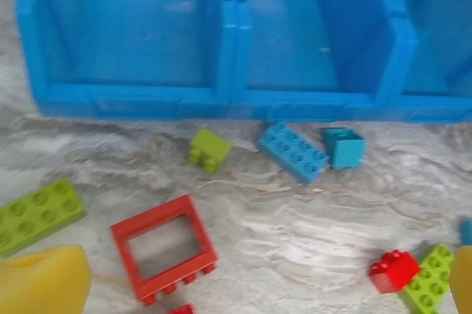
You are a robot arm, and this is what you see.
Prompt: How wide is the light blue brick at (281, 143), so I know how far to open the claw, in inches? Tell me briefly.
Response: The light blue brick at (281, 143) has a width of 1.3 inches.

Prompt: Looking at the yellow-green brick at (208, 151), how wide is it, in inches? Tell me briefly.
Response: The estimated width of the yellow-green brick at (208, 151) is 1.3 inches.

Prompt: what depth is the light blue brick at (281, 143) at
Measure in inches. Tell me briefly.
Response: From the lens, the light blue brick at (281, 143) is about 13.8 inches away.

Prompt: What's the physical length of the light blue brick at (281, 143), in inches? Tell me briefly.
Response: The maximum extent of the light blue brick at (281, 143) is roughly 2.5 inches.

